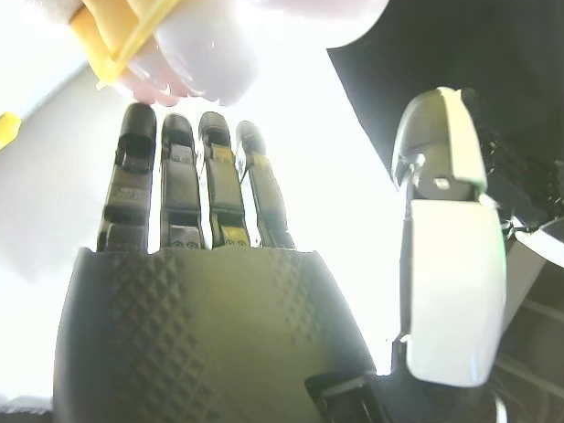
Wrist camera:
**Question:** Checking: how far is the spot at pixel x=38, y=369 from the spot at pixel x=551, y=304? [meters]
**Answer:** I'd say 2.810 m.

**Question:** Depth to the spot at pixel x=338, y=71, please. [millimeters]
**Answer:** Somewhere near 395 mm.

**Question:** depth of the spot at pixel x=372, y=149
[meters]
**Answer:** Roughly 0.434 m.

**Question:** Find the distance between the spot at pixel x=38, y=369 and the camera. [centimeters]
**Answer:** Somewhere near 31.9 cm.

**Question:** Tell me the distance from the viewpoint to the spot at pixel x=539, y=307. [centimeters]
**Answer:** Depth: 197.1 cm.

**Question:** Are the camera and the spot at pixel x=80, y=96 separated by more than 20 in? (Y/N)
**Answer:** N

